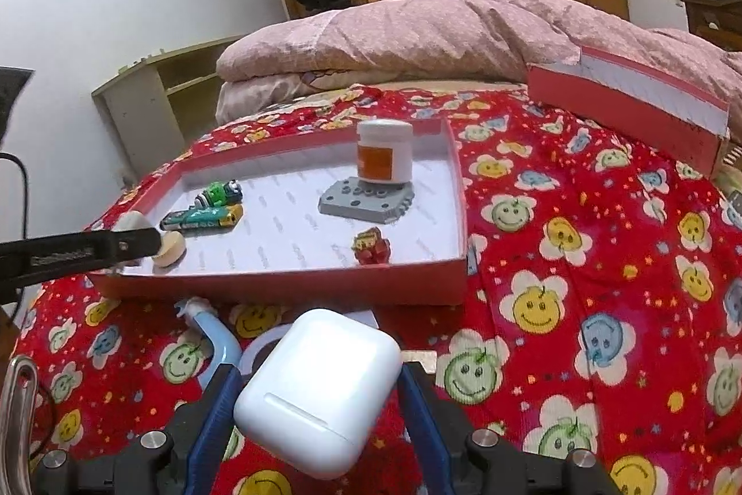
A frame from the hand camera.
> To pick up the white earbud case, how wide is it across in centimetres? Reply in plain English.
Roughly 4.0 centimetres.
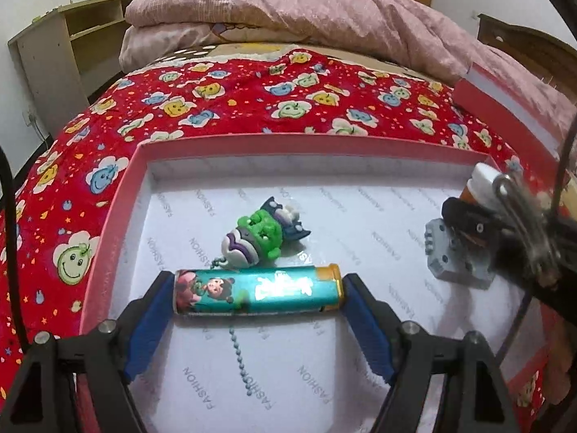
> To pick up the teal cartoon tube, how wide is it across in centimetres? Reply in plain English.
Roughly 2.1 centimetres.
